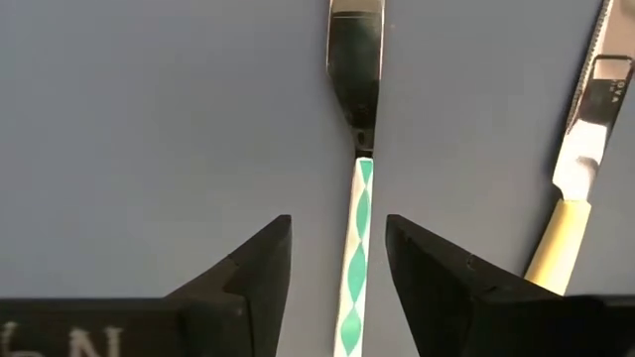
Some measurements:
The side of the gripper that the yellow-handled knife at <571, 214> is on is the right.
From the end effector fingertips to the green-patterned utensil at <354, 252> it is 3.5 centimeters.
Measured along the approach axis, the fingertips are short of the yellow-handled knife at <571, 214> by 1.9 centimeters.
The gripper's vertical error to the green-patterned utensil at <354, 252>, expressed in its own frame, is 2.5 centimeters down.
